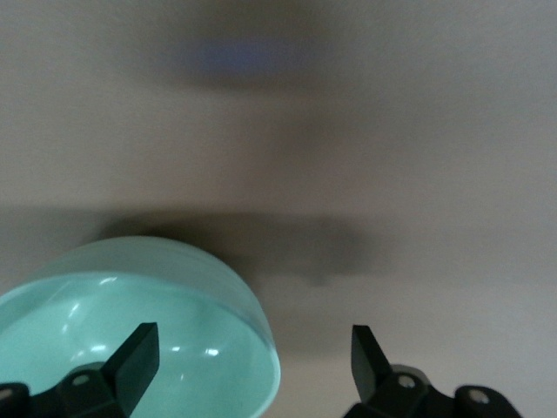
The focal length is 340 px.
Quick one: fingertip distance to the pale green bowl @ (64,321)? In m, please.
Around 0.107 metres to the pale green bowl.
